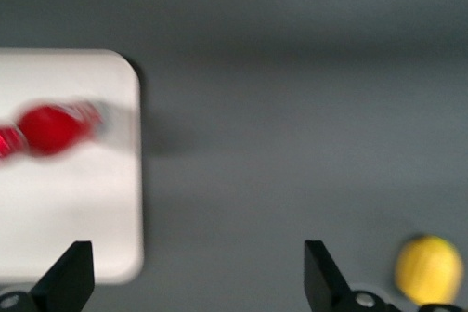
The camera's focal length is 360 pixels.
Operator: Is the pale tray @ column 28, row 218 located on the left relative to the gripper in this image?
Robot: yes
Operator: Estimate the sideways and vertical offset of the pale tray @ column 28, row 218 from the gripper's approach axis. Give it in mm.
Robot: left: 213, down: 90
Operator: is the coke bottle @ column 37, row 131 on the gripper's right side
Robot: no
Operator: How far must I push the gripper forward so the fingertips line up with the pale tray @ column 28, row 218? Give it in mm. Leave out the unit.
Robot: 252
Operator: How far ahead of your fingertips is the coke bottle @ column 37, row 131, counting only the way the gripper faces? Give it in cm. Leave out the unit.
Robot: 13.0
